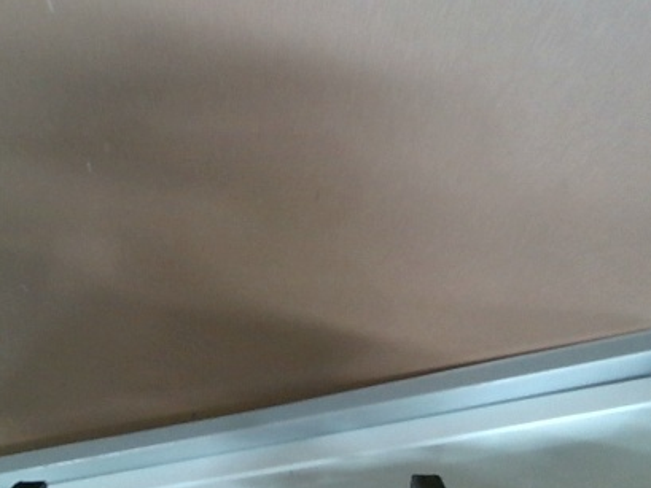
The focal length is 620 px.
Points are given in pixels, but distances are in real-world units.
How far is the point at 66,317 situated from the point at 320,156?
3.98 inches

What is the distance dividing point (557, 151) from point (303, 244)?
0.08 m

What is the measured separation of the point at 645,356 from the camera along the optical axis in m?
0.18

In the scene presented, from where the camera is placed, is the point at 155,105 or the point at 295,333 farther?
the point at 295,333

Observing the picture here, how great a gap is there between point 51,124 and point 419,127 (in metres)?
0.11

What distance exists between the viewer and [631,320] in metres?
0.19

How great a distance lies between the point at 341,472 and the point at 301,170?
0.296 ft

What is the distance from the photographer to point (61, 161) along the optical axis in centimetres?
18.0

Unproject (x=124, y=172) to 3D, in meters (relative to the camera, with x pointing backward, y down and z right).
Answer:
(-0.180, -0.021, -0.060)

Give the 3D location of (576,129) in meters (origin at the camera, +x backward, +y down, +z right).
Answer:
(-0.174, -0.031, 0.068)

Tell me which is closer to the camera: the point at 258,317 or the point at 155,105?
the point at 155,105

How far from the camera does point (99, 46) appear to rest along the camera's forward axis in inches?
6.59

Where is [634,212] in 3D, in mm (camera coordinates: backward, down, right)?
(-182, -9, 87)

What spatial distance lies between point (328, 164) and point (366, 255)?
0.03m

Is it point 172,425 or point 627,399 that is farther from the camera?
point 172,425

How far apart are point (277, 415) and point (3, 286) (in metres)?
0.10

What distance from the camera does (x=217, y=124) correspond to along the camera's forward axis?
0.574ft

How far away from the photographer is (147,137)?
0.579ft

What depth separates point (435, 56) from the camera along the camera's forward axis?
16.7 cm

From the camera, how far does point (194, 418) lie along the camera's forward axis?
0.21 m

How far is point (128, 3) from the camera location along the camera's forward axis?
0.16 m
